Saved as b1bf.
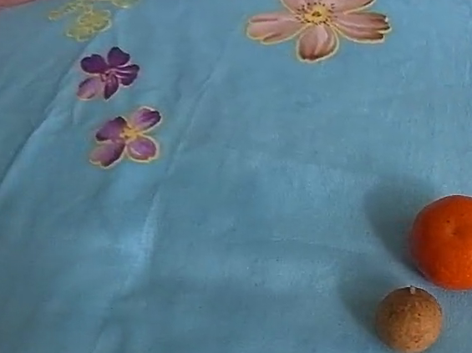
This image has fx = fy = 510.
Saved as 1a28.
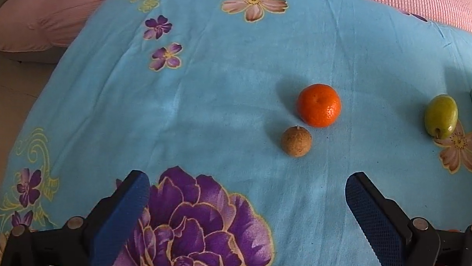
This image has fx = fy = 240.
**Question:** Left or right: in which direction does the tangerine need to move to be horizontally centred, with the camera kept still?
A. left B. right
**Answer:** A

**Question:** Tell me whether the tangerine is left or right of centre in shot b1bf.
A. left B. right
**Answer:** B

